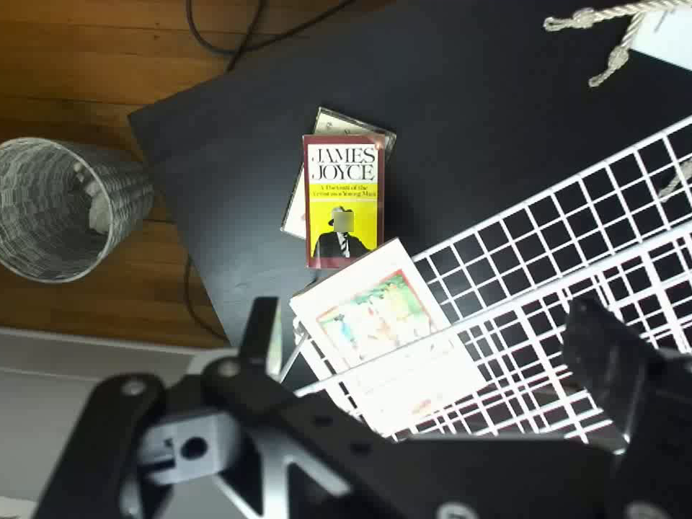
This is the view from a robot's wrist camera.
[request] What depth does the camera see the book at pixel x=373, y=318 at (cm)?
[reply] 57.0 cm
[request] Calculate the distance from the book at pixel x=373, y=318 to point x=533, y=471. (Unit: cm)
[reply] 48.1 cm
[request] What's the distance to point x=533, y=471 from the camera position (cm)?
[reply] 9.0 cm
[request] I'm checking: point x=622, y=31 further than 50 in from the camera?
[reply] no
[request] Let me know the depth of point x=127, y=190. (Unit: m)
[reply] 1.069 m
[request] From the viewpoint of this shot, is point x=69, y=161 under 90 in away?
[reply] yes
